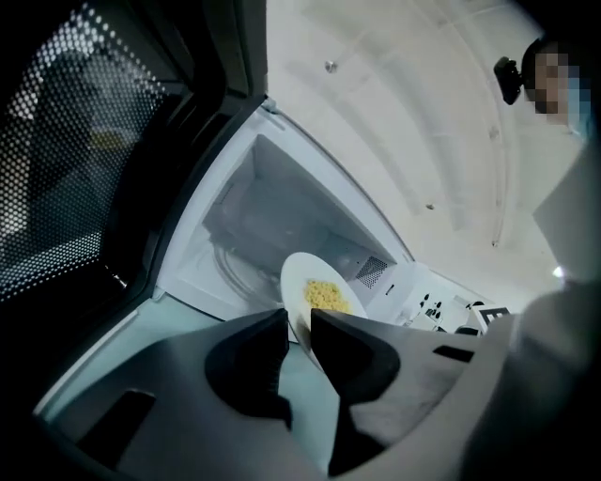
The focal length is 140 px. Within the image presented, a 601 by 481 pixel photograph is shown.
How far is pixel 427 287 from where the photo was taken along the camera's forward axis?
225mm

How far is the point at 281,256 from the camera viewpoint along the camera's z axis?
1.471 feet

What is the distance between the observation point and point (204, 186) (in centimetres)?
11.1

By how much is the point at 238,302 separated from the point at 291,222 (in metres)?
0.296

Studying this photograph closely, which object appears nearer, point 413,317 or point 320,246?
point 413,317

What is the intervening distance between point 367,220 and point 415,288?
175 mm

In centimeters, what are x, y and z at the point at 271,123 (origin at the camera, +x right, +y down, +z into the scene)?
(-2.6, -11.4, 11.3)

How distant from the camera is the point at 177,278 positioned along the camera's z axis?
13.4 centimetres

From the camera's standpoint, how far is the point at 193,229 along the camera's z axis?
126 mm

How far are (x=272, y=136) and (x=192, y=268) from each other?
186 millimetres

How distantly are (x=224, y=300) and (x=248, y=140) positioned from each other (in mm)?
185

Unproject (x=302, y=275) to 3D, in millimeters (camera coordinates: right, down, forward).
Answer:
(4, 35, 139)

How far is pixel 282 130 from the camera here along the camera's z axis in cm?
11.8

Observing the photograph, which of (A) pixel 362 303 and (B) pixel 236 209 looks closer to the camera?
(A) pixel 362 303

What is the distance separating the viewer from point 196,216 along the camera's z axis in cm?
12.0

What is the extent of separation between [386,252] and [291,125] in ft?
0.728

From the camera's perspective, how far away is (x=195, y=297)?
0.480 feet

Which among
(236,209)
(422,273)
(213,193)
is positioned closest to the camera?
(213,193)

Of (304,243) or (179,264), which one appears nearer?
(179,264)

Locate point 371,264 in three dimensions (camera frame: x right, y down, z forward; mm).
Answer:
(146, 48, 266)

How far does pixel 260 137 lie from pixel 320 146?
0.061 meters

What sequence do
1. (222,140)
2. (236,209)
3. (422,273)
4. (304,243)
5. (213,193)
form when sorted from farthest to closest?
(304,243) → (236,209) → (422,273) → (213,193) → (222,140)

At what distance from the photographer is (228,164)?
0.116 meters
